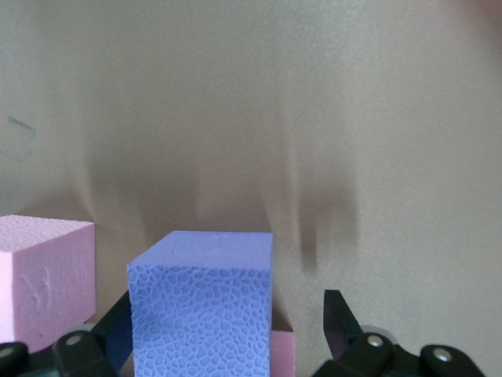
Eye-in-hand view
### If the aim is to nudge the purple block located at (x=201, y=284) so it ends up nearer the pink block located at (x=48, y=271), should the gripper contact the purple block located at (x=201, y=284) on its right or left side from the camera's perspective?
right

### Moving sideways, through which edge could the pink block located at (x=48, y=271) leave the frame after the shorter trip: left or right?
left

